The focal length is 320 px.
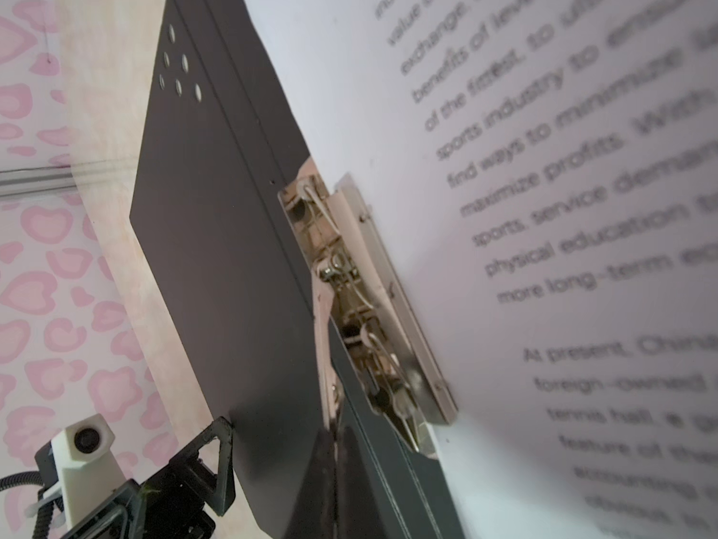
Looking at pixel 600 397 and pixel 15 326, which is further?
pixel 15 326

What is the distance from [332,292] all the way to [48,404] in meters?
0.67

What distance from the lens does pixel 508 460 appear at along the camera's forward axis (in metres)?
0.09

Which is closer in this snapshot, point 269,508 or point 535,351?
point 535,351

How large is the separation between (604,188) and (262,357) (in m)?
0.17

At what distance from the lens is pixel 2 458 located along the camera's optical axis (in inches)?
17.66

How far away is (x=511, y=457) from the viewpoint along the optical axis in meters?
0.09

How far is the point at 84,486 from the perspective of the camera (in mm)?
232

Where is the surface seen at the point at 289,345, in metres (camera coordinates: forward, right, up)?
(0.156, -0.035, -0.035)

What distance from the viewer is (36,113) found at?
415 millimetres

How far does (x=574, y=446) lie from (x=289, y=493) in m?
0.20

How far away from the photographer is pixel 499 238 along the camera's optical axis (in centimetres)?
7.2

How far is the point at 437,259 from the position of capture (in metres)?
0.08

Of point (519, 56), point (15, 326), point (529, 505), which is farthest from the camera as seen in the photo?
point (15, 326)

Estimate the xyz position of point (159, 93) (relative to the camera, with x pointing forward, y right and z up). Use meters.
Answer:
(0.176, -0.117, 0.096)

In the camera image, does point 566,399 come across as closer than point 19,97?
Yes

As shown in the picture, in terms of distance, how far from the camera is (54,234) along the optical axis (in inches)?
21.23

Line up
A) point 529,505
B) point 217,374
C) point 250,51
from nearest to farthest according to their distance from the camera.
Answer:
point 529,505
point 250,51
point 217,374

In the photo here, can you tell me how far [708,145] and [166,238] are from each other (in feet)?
0.92

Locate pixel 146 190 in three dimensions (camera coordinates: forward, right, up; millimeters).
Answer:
(245, -173, 60)

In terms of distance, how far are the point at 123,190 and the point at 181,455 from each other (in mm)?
243

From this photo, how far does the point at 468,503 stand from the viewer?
10.5 cm
